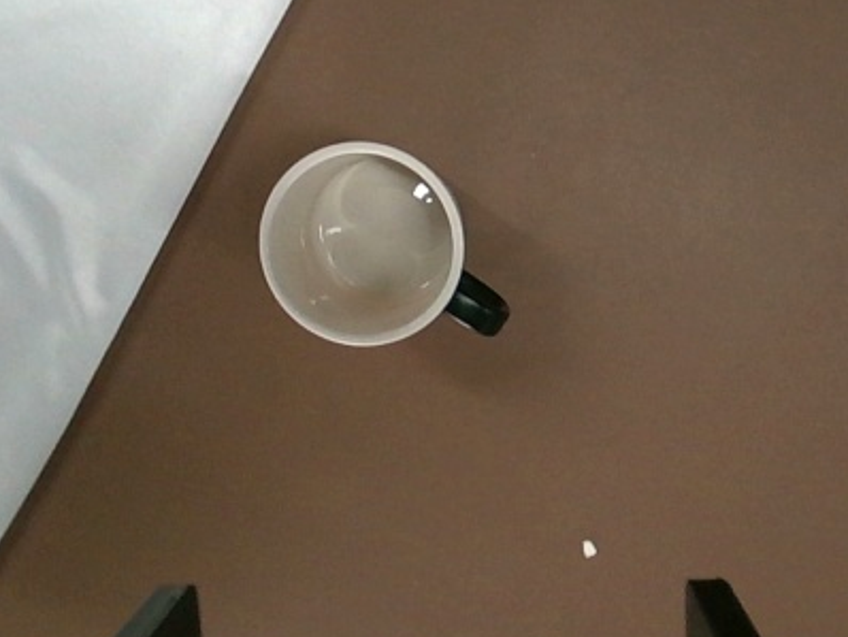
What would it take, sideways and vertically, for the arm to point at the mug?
left: 2.6 inches, up: 2.2 inches
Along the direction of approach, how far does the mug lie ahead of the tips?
12.1 inches
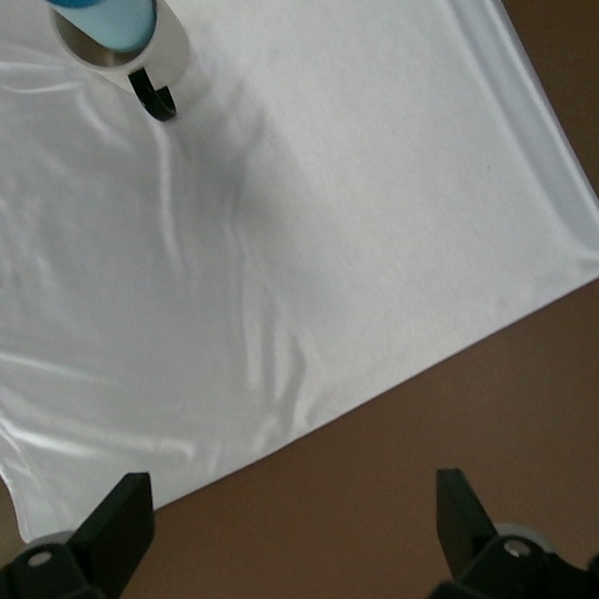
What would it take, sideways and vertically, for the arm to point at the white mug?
left: 5.6 inches, up: 8.9 inches
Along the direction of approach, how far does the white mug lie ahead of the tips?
10.9 inches
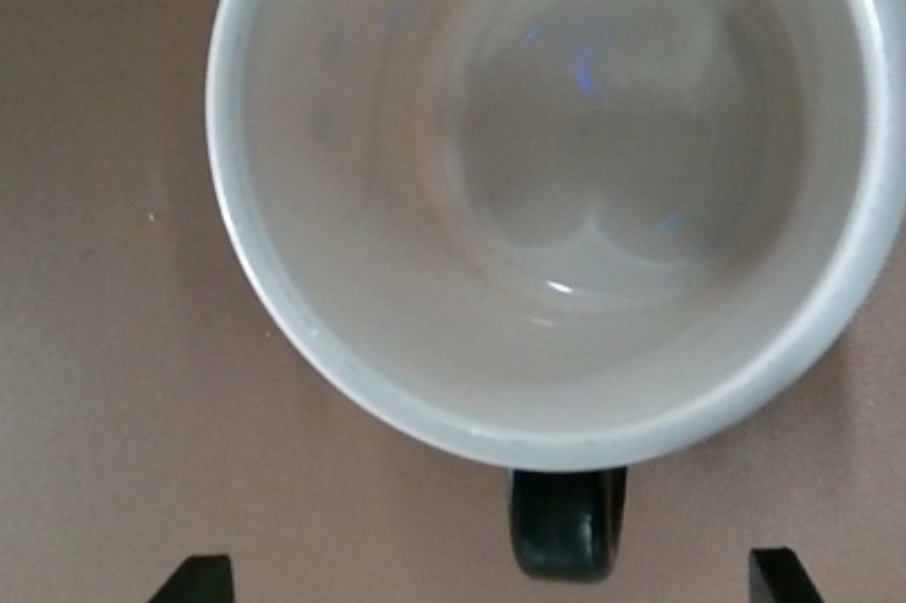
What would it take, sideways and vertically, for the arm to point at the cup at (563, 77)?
right: 0.5 inches, up: 3.7 inches
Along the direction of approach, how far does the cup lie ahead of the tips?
1.8 inches
